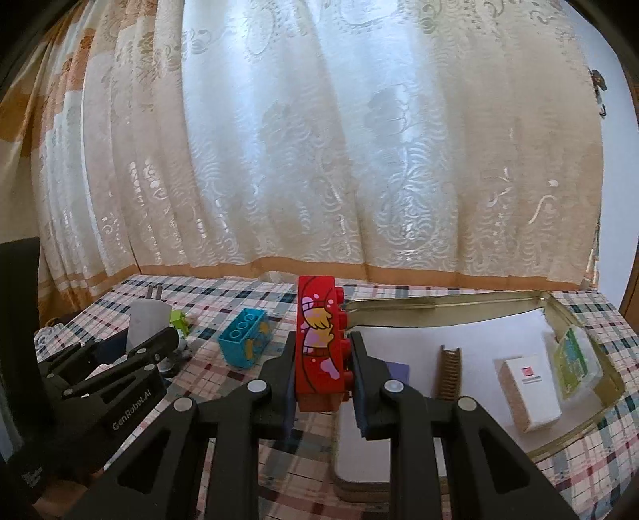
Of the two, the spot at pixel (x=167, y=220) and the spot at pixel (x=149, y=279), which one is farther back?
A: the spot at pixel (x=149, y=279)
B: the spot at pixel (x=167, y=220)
A

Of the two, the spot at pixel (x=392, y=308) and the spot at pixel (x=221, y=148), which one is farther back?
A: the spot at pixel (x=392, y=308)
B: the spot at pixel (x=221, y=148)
B

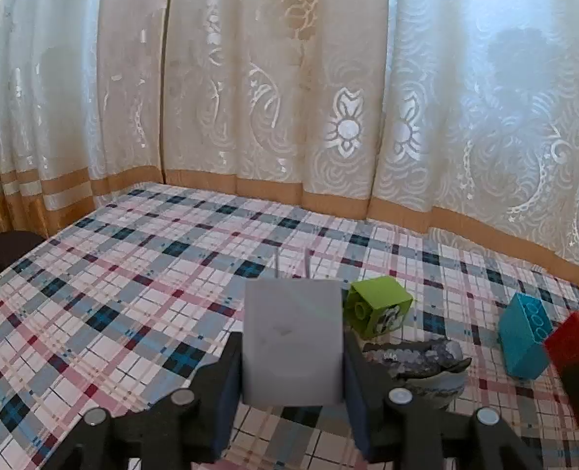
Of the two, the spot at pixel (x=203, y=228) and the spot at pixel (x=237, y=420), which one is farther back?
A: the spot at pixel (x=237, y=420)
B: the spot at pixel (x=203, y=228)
B

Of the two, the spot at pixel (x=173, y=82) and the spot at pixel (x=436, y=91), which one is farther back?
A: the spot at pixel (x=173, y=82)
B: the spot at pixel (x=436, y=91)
A

